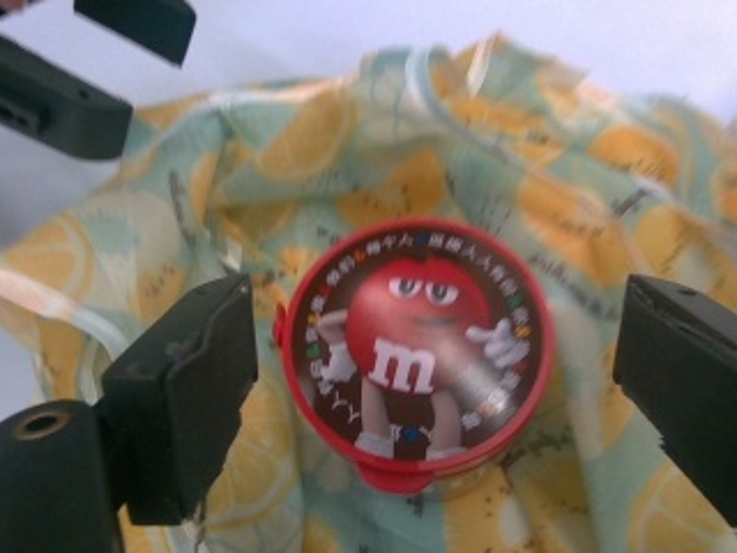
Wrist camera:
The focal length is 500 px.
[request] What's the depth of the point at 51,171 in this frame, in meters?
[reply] about 0.261 m
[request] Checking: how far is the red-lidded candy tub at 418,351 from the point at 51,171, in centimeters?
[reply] about 23.8 cm
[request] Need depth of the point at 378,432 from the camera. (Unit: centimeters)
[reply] about 10.6 cm
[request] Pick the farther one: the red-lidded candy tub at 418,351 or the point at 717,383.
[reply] the red-lidded candy tub at 418,351
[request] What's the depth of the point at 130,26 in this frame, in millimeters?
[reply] about 185 mm
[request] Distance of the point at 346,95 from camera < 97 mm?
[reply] no
